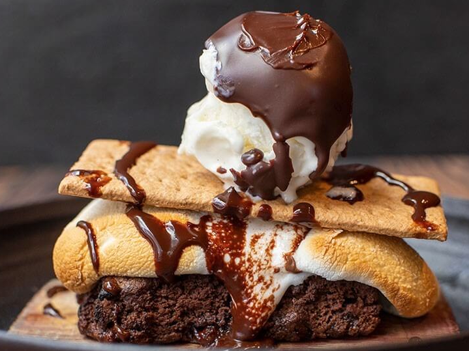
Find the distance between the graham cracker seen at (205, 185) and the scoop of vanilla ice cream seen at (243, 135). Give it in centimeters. About 2.2 cm.
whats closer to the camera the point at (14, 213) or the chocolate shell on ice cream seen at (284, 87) The chocolate shell on ice cream seen at (284, 87).
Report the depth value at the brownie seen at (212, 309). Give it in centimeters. About 36.7 cm.
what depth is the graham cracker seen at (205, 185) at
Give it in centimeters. About 36.3 cm.
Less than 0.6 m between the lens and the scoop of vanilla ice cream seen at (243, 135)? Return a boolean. True
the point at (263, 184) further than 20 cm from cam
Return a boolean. True
